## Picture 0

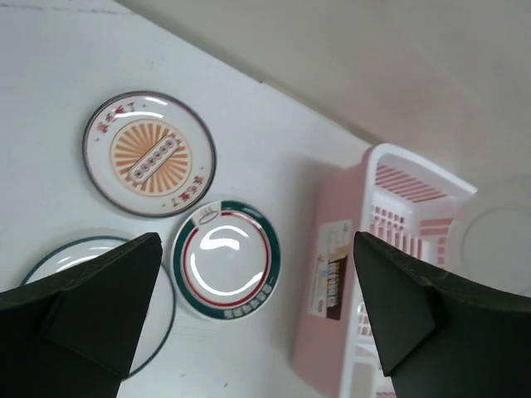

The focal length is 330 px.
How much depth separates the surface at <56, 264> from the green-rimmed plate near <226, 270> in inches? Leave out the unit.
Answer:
4.4
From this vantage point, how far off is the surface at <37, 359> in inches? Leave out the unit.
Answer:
2.8
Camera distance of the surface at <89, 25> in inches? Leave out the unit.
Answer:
17.1
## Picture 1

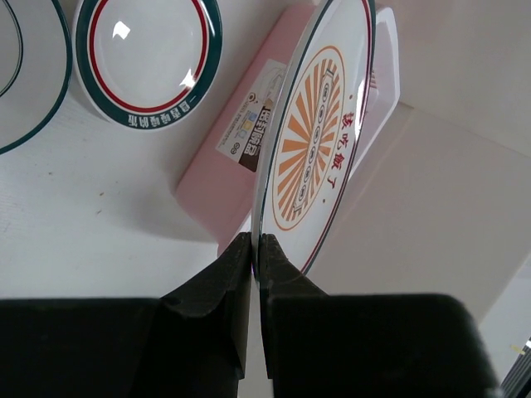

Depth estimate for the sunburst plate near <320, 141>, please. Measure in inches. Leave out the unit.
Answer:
6.4
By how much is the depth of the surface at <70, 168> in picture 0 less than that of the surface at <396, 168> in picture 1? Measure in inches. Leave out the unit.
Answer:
18.8
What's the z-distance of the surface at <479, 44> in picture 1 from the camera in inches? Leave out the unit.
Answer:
21.1
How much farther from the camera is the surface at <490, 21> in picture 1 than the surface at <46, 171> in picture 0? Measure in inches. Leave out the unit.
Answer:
3.7
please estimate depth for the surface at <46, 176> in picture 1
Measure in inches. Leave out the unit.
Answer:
13.1
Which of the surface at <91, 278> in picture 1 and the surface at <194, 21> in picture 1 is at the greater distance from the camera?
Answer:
surface at <91, 278> in picture 1
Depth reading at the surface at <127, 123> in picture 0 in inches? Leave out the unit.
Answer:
17.3
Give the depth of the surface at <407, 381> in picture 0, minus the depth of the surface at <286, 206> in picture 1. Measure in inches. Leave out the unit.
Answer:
-2.5
